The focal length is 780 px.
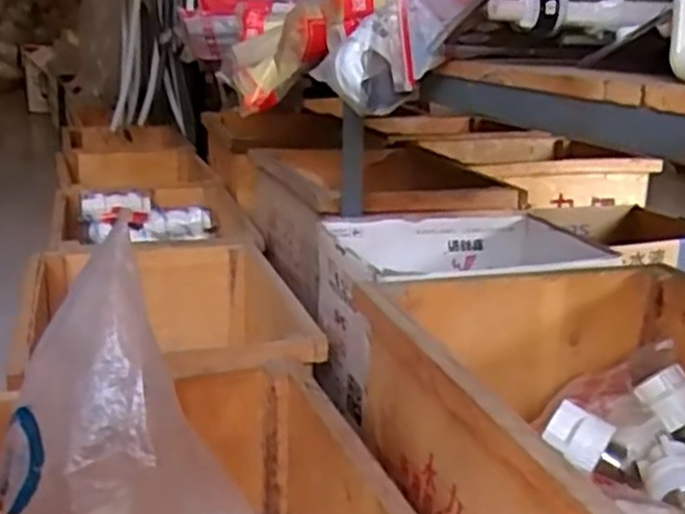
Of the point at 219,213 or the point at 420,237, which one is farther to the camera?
the point at 219,213

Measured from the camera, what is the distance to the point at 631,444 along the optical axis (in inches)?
26.16

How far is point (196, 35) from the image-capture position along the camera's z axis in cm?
128.1

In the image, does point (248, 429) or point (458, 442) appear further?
point (248, 429)

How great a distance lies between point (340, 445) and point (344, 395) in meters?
0.228

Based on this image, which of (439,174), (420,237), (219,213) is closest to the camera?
(420,237)

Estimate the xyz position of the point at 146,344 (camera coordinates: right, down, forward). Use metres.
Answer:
(-0.152, 0.068, 0.608)

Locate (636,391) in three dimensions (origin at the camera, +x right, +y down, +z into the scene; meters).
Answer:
(0.265, 0.121, 0.690)

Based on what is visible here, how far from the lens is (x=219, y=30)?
1237 mm

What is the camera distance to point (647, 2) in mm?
603

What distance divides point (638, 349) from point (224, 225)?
0.978m

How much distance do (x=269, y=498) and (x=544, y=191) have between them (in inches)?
32.66

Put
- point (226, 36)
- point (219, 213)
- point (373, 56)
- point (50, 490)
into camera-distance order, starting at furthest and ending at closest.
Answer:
point (219, 213)
point (226, 36)
point (373, 56)
point (50, 490)

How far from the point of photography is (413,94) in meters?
0.723

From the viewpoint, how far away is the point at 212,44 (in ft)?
4.188

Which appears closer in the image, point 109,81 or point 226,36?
point 226,36

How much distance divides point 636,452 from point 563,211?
827 mm

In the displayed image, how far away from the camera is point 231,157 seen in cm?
155.3

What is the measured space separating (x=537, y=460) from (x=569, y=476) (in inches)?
0.95

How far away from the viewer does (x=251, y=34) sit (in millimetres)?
1146

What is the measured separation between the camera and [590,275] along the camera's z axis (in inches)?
31.04

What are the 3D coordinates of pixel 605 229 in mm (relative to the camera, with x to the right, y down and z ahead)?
(498, -52, 1449)

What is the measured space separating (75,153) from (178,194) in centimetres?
54.6
